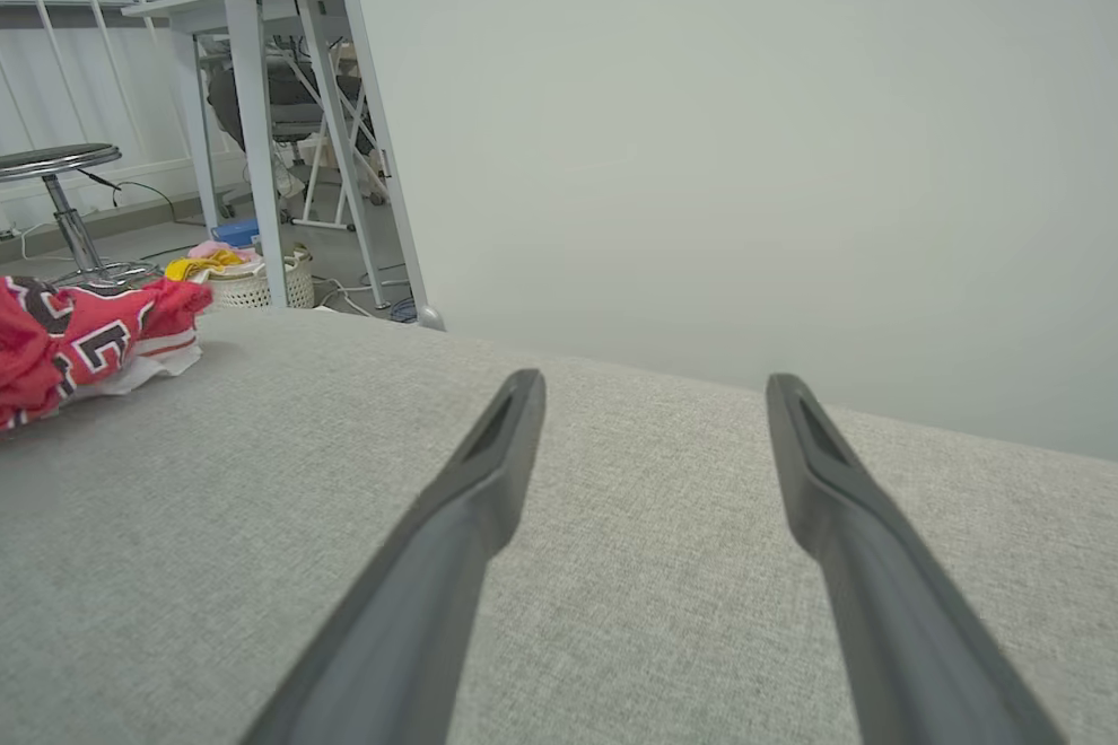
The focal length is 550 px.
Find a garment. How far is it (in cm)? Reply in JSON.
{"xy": [38, 357], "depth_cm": 29.0}
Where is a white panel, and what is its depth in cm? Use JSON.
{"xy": [819, 157], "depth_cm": 46.1}
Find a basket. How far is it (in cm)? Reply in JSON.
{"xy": [252, 286], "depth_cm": 129.8}
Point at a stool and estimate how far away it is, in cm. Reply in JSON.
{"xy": [43, 165], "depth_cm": 121.8}
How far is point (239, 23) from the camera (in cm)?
93.9
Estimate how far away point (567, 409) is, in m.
0.307
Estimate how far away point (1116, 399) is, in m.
0.434
